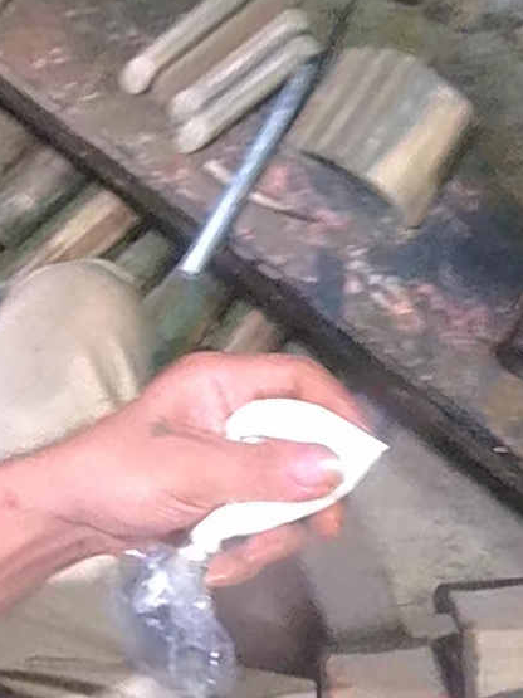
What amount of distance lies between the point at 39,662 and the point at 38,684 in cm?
1.3

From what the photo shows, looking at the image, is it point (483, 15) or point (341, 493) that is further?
point (483, 15)

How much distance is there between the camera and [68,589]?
18.57 inches

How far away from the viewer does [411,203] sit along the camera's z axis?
461mm

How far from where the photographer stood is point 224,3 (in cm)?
49.6

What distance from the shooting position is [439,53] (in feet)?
1.626

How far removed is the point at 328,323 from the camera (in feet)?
1.510

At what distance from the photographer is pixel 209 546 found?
29.4cm

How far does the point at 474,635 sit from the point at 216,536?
0.117 meters

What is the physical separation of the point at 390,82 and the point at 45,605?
400mm

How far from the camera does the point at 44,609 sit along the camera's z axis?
459 mm

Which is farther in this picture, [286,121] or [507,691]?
[286,121]

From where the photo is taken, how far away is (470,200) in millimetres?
473

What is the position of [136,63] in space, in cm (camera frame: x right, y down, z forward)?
(-8.5, -19.6, 49.2)

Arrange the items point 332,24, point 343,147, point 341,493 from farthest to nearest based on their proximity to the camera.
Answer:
point 332,24, point 343,147, point 341,493

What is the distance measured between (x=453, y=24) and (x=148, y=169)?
9.55 inches

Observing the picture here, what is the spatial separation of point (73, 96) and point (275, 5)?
0.154 metres

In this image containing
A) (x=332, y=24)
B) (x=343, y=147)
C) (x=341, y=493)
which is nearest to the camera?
(x=341, y=493)

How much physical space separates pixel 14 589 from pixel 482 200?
36.4cm

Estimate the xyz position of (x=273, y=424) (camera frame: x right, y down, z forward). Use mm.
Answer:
(5, 31, 291)

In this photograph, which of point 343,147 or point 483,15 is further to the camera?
point 483,15

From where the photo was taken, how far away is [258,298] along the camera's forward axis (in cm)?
47.1

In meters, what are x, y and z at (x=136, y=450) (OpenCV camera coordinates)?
(-0.050, 0.041, 0.287)
